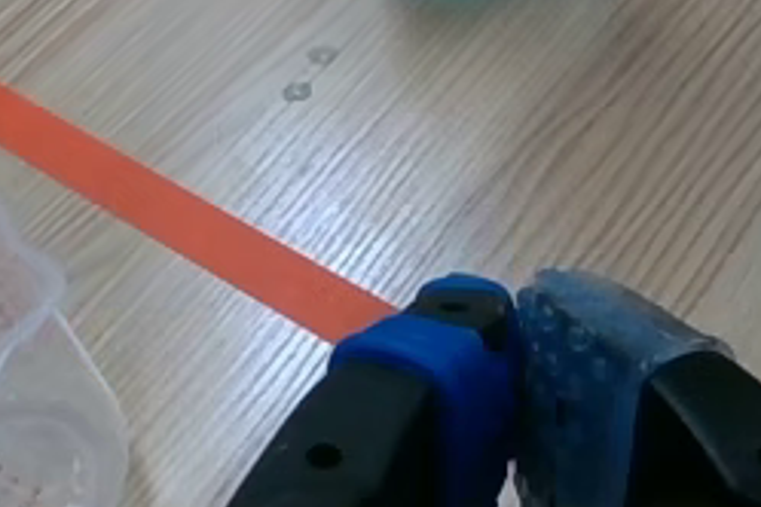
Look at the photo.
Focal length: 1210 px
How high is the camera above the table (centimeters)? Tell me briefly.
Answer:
It's 29.3 cm up.
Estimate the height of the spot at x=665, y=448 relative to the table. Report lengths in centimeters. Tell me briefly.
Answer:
Its height is 21.5 cm.
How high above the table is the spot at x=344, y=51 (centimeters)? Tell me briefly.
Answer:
Its height is 0.0 cm.
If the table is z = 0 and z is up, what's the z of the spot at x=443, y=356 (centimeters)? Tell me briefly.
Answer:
It's 21.4 cm up.
